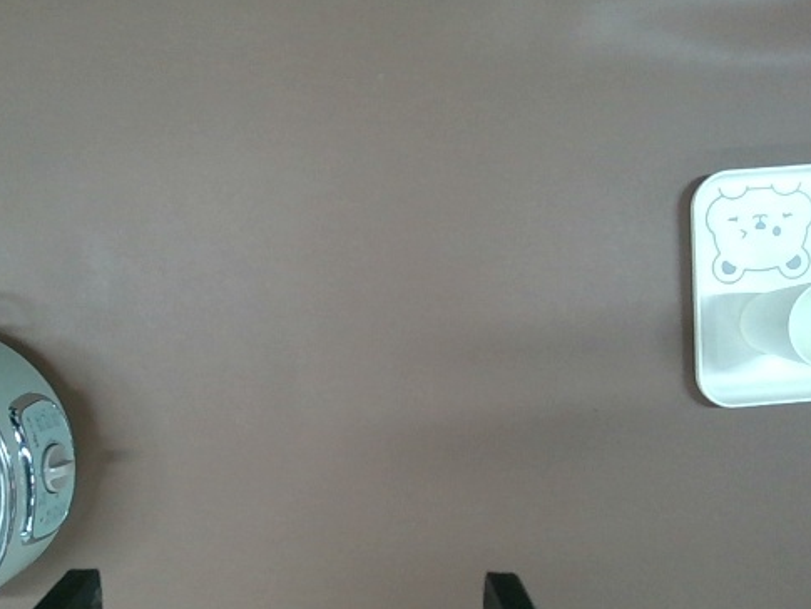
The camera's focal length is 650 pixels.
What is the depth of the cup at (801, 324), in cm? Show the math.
Real size ≈ 6.2 cm
Edges: (801, 286), (801, 360)
Size in the image = 360 - 286 = 74 px
Depth = focal length * real size / size in the image = 650 * 6.2 / 74 = 54.5 cm
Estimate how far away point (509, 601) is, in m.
0.134
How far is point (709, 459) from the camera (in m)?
0.626
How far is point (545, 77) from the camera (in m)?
0.599
